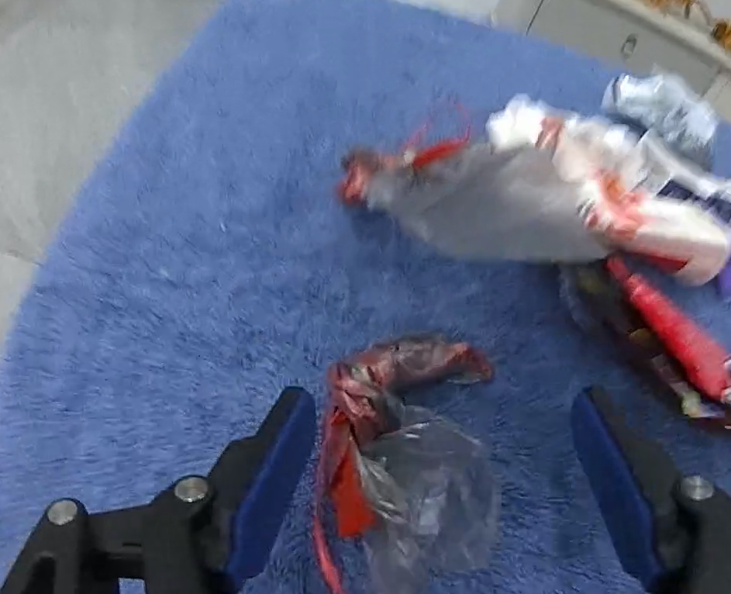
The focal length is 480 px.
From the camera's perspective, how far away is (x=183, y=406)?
15.4 cm

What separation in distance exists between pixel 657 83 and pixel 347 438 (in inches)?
13.66

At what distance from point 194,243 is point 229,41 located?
0.181 m

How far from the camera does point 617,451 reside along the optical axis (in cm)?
7.9

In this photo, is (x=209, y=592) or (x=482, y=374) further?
(x=482, y=374)

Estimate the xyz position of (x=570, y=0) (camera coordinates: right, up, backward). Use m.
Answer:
(0.487, 0.746, -0.941)

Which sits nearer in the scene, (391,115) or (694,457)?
(694,457)

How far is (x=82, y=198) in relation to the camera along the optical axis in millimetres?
194

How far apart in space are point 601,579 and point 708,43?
1515 mm

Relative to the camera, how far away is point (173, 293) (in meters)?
0.177

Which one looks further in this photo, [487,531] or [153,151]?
[153,151]

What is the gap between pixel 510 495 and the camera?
0.506 feet

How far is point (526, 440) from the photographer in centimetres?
16.8

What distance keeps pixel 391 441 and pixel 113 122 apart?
105.2cm

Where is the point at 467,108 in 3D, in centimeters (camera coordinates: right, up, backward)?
(6.4, 12.3, -28.8)

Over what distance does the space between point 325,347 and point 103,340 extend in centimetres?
8.6

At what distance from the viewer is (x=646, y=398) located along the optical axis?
18.6 cm

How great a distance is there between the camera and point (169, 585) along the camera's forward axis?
57 mm

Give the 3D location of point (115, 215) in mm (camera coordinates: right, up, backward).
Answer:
(-115, 34, -192)

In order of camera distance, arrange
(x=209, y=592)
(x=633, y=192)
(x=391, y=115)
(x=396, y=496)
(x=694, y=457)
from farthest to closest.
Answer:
(x=391, y=115) → (x=633, y=192) → (x=694, y=457) → (x=396, y=496) → (x=209, y=592)

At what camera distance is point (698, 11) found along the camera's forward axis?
99.3cm

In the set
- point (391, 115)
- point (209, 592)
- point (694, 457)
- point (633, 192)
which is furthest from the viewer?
point (391, 115)

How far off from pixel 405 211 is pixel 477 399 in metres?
0.084
